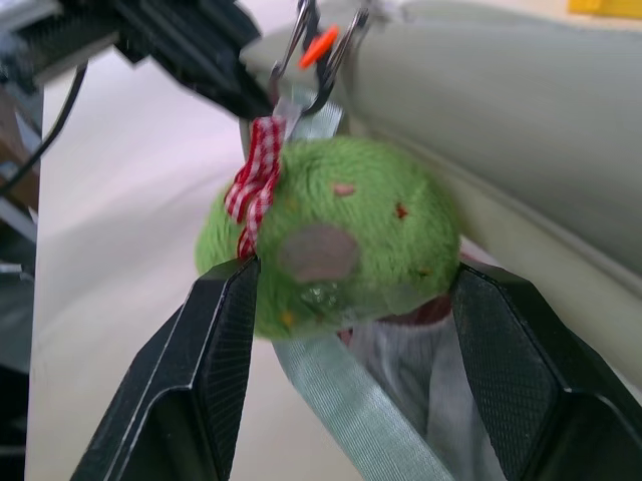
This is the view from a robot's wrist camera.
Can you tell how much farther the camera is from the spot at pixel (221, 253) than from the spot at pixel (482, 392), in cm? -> The spot at pixel (221, 253) sits 2.2 centimeters further back.
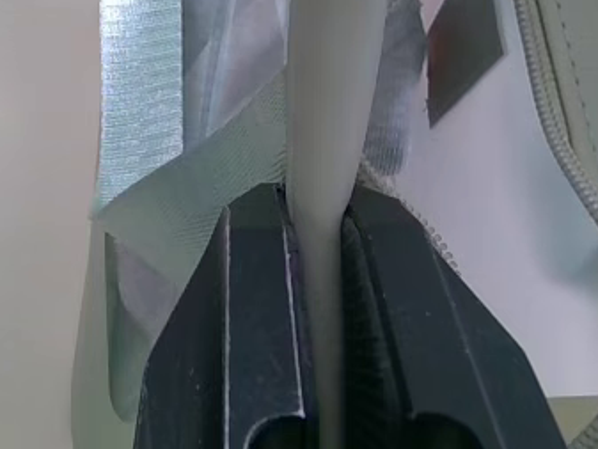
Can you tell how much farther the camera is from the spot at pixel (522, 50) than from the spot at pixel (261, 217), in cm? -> The spot at pixel (522, 50) sits 3.8 centimeters further back.
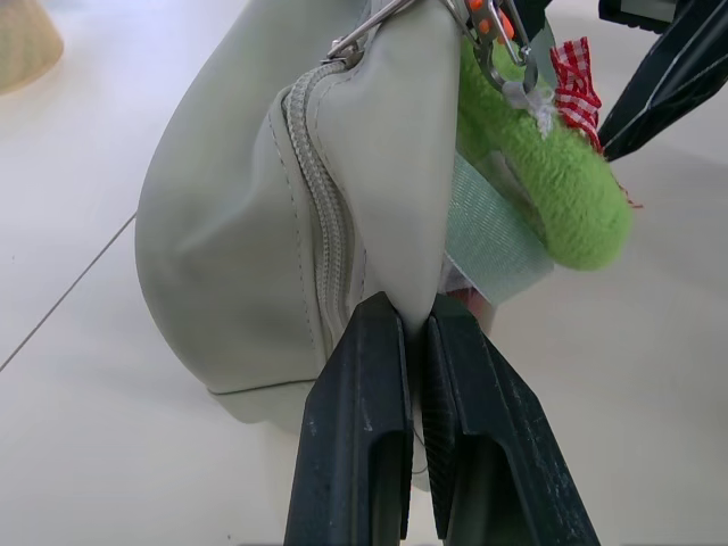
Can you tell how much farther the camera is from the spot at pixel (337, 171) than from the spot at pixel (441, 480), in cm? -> The spot at pixel (337, 171) sits 2.1 centimeters further back.
